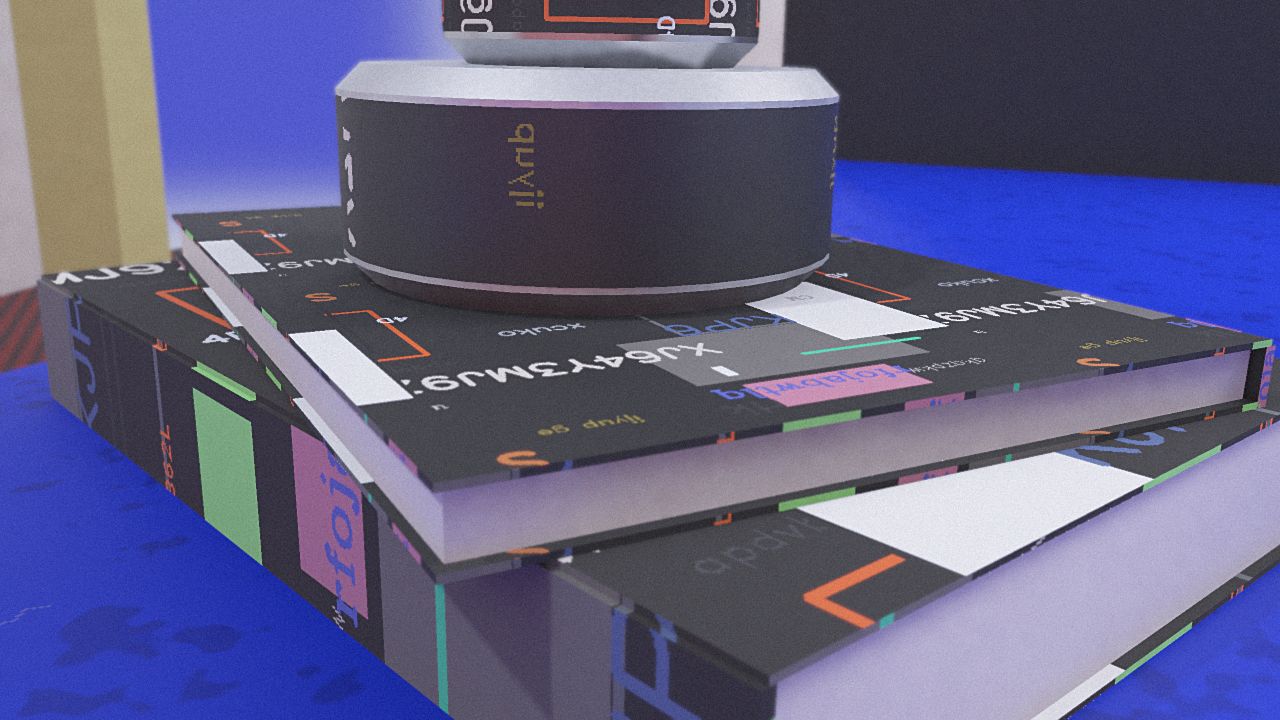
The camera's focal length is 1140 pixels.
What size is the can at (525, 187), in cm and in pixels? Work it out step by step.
Real span ≈ 7.9 cm
Endpoints: (340, 184), (832, 193)
Apparent span = √((832 - 340)² + (193 - 184)²) = 492 px
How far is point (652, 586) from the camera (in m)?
0.106
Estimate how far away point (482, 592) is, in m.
0.122
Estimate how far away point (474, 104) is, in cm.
15.7
